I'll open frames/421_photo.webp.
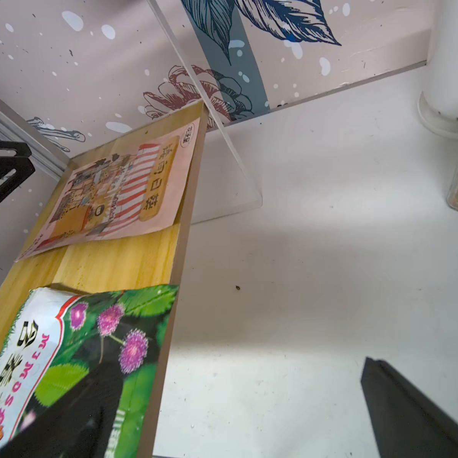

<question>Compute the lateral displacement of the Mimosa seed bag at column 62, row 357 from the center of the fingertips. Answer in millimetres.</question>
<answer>107 mm to the left</answer>
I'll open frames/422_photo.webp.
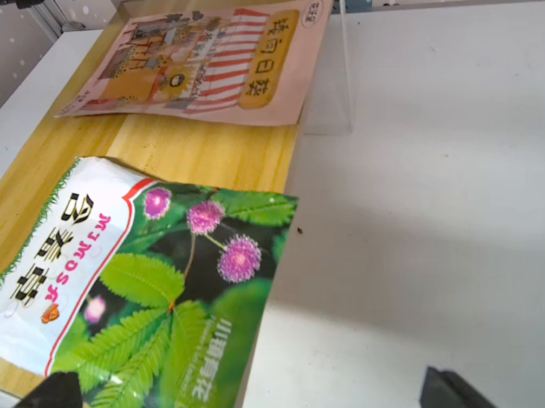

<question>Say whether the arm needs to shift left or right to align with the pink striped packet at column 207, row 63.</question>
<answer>Left</answer>
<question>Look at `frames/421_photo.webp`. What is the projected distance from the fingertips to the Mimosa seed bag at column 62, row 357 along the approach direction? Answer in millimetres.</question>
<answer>41 mm</answer>
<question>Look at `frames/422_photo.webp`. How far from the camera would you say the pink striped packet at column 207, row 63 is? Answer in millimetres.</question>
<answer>243 mm</answer>
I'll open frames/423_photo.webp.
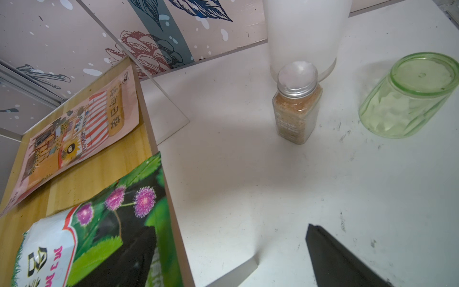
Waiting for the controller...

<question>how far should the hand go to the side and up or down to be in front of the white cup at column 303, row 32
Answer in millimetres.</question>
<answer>93 mm to the right / 113 mm up</answer>
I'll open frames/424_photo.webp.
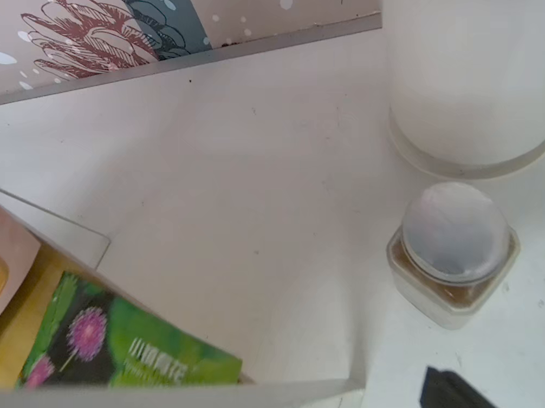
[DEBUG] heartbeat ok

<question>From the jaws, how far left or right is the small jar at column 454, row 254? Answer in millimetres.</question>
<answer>88 mm to the right</answer>
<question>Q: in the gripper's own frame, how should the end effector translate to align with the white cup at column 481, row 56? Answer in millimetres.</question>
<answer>104 mm to the right / 61 mm up</answer>
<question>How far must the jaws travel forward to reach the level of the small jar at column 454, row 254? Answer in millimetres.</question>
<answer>67 mm</answer>
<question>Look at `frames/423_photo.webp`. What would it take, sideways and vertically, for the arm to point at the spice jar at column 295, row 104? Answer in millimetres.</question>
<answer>76 mm to the right / 39 mm up</answer>
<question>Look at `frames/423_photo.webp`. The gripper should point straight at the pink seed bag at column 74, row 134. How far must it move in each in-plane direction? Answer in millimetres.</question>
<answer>188 mm to the left / 10 mm up</answer>
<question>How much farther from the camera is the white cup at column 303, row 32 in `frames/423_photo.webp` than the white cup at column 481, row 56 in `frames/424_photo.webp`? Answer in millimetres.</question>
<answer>46 mm</answer>
